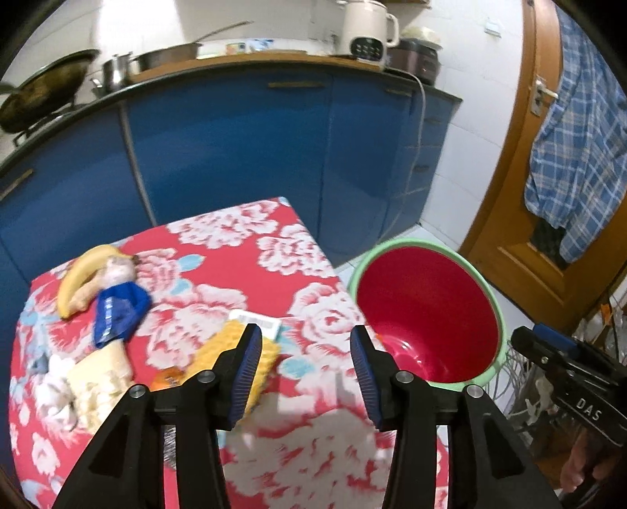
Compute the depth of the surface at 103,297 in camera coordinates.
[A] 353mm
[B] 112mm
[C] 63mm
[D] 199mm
[D]
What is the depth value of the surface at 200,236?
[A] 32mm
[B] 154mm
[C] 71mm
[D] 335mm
[D]
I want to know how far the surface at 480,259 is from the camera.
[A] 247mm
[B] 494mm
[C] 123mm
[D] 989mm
[D]
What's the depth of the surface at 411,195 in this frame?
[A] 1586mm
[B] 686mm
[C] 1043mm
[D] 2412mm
[C]
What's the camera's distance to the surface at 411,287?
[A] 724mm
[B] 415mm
[B]
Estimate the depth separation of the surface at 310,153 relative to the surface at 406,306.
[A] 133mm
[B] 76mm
[A]
